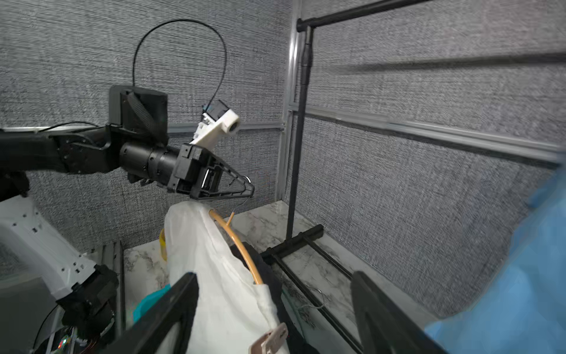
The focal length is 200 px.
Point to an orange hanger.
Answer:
[240,246]

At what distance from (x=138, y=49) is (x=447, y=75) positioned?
853 mm

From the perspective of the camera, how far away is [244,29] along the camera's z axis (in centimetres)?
76.6

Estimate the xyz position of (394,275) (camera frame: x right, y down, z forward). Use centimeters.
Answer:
(39.5, 32.2, 65.5)

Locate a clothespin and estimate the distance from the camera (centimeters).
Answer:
[269,340], 19.6 centimeters

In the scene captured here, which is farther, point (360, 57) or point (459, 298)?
point (360, 57)

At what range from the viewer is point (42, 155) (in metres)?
0.282

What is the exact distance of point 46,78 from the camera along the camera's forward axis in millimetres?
512

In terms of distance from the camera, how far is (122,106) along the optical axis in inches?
10.45

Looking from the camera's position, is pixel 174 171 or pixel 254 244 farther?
pixel 254 244

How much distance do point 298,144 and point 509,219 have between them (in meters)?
0.508

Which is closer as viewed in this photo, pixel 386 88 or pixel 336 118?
pixel 386 88

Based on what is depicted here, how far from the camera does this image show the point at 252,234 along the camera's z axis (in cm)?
83.6

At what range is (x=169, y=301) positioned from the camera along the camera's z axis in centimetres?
7.3

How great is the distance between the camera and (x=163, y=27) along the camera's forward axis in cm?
62.2

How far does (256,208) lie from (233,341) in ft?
2.596

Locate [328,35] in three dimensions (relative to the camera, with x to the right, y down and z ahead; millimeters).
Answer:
(203, -490, 764)

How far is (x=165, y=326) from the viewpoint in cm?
6.9

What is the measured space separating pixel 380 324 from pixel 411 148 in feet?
2.095
